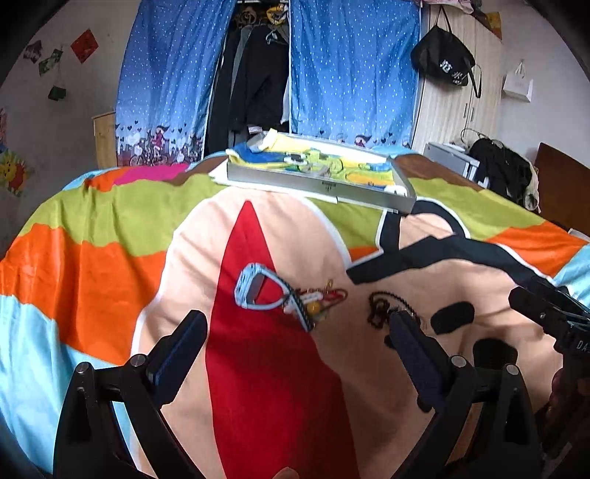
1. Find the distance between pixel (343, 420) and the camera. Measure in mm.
151 mm
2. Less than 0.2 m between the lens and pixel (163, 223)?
nope
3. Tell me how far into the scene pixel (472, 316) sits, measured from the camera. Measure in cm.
27.2 cm
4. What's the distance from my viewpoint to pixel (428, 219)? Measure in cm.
41.7 cm
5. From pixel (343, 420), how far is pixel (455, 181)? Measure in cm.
69.9 cm
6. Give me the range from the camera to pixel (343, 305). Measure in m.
0.289 m
